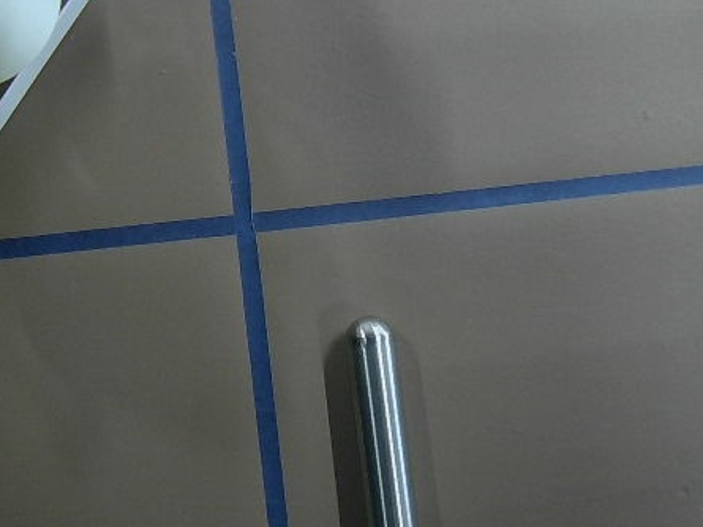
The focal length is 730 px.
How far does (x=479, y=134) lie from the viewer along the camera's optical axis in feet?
1.200

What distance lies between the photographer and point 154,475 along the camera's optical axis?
365 mm

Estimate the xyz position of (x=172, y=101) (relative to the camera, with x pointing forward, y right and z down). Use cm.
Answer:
(36.2, -8.8, -8.0)

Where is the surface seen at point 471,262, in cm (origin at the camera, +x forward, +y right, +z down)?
(36.7, 6.0, 0.0)

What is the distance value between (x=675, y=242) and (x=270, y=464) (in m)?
0.231

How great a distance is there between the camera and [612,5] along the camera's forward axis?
366mm

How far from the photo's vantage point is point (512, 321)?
1.207ft

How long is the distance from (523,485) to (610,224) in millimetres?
138

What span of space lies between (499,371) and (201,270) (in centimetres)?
15.7

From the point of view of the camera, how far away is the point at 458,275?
367 millimetres

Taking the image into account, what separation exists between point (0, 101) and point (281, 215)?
14.3 cm

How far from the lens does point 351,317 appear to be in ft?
1.201

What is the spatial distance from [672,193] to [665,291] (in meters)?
0.049

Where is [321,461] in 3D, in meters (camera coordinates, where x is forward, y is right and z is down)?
(0.367, -0.015, 0.099)

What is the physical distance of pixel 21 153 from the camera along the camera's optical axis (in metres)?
0.361

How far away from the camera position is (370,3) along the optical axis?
0.363m

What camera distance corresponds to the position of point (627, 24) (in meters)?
0.366

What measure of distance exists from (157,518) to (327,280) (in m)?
0.145
